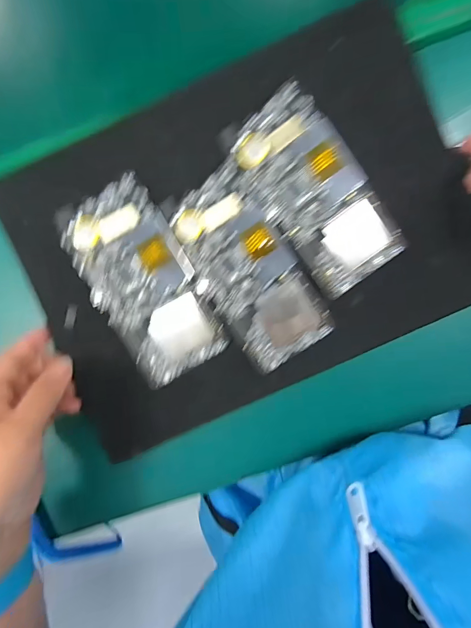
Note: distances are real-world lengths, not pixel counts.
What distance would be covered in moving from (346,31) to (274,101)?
0.276 feet

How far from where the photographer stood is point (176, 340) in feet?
0.925

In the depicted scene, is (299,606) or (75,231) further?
(75,231)

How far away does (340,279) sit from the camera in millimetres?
272

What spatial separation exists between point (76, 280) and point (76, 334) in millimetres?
43

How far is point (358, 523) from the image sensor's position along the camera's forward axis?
0.196 meters

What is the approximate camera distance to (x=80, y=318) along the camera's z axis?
0.286m

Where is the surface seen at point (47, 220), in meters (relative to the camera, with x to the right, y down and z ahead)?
(-0.144, -0.073, 0.271)

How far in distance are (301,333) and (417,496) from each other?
0.418 feet

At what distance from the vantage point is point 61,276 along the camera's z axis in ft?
0.916

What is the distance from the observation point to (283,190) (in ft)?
0.865

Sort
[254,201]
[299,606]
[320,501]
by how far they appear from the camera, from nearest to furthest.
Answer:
[299,606] < [320,501] < [254,201]

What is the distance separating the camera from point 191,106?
27.3 centimetres

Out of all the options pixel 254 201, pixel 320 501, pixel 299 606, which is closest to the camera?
pixel 299 606

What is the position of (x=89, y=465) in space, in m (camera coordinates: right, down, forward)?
(-0.124, 0.128, 0.312)

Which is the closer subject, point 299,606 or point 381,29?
point 299,606

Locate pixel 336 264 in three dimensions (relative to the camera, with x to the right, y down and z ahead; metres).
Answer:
(0.080, -0.040, 0.271)

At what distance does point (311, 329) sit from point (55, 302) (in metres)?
0.205

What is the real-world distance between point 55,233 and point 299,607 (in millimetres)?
290

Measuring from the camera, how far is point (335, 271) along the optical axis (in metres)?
0.272

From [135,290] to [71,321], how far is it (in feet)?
0.195

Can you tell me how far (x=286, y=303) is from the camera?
27.5cm

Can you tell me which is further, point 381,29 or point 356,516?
point 381,29
